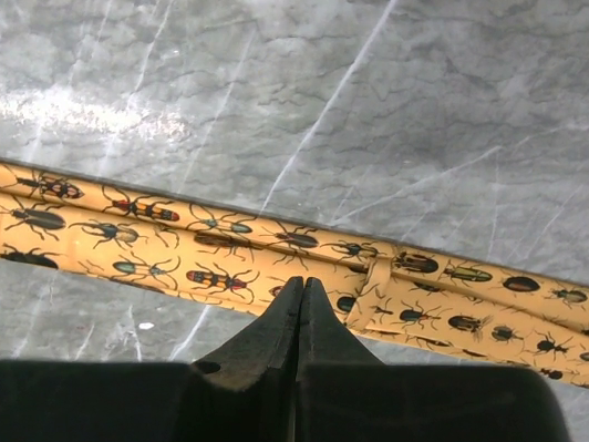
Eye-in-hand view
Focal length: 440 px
Going straight from the surface at <430, 99> to the surface at <529, 238> covers 4 in.
Along the camera's viewing axis, the surface at <279, 356> is 3 in out.
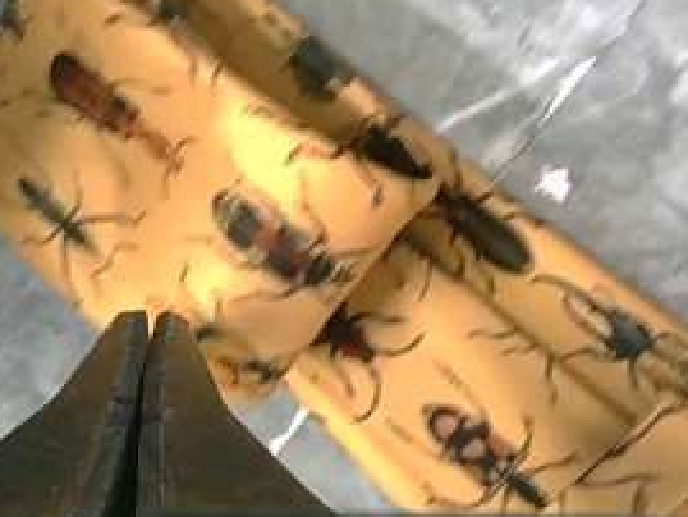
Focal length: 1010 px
Going straight from the surface at <510, 328> to the surface at <656, 328> covers 1 in.
Along the camera's viewing axis, the surface at <650, 362> is 7 in out.
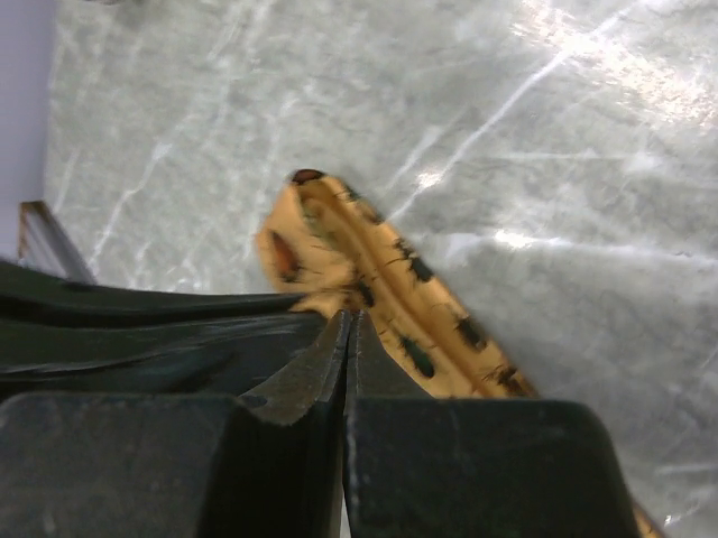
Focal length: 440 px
Going straight from the surface at <581, 256> to the surface at <187, 354> covers 5 in.
Along the camera's viewing axis, the surface at <581, 256> is 6 in out.
